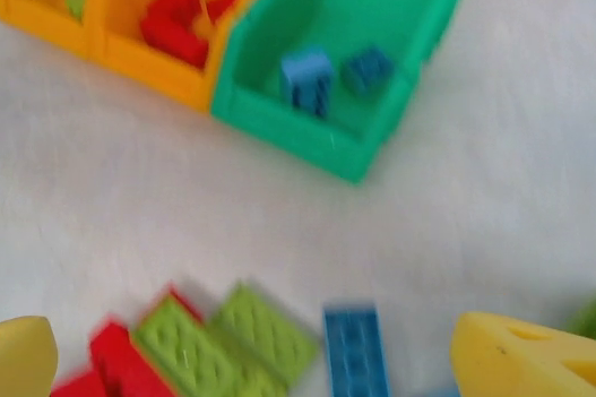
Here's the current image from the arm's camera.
[request] What left-right shift would put the TCP in line with the blue brick at (354, 344)? Use centimetres. A rough figure will do.
[reply] Right: 6 centimeters
[request] What is the forward (approach-axis) distance from the jaw tips to the blue brick at (354, 344)? Use centimetres. A rough figure will do.
[reply] 11 centimeters
[request] How much higher or lower than the tool line is the blue brick at (354, 344), as seen by the wrist camera? Use centimetres. A rough figure will do.
[reply] Down: 13 centimeters
